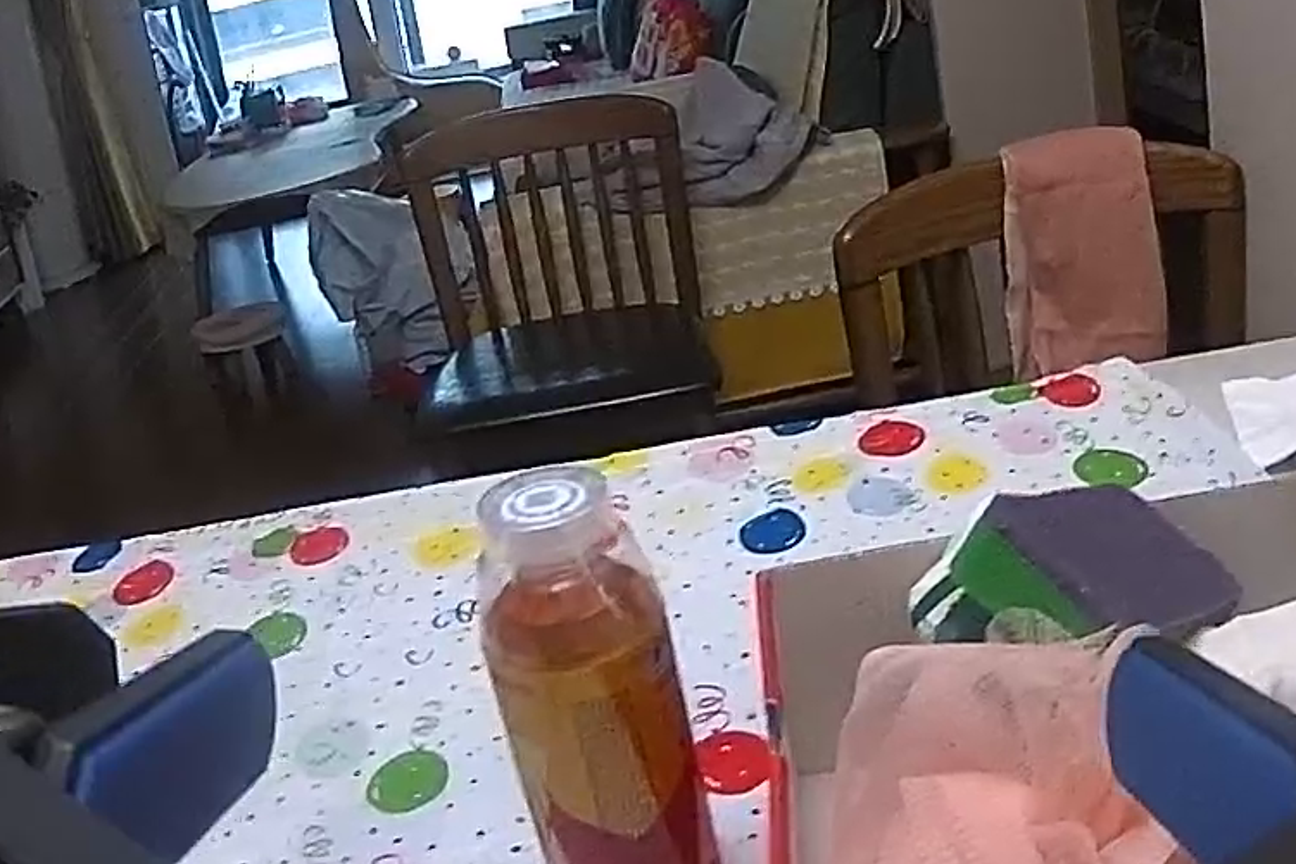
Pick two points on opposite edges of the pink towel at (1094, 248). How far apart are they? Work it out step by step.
True span ≈ 15.8 cm
Endpoints: (1005, 260), (1156, 240)
Span in the image = √((1156 - 1005)² + (260 - 240)²) = 152 px
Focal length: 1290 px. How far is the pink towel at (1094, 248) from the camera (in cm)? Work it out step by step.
Distance = focal length × true span / span in the image = 1290 × 15.8 / 152 = 134.1 cm
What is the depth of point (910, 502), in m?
0.738
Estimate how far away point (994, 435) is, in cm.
79.6
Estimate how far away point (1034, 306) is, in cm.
128.5
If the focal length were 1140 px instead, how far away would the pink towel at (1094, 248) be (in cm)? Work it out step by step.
Distance = focal length × true span / span in the image = 1140 × 15.8 / 152 = 118.5 cm
